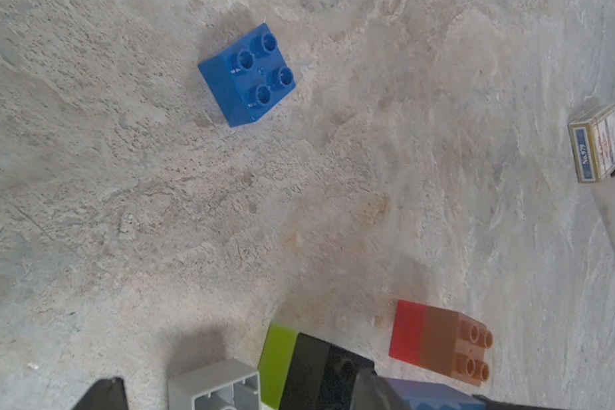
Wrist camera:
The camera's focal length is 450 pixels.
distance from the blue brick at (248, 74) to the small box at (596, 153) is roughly 42.1 centimeters
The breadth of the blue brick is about 3.6 centimeters.
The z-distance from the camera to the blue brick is 19.1 centimeters.
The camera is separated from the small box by 43.3 centimeters.
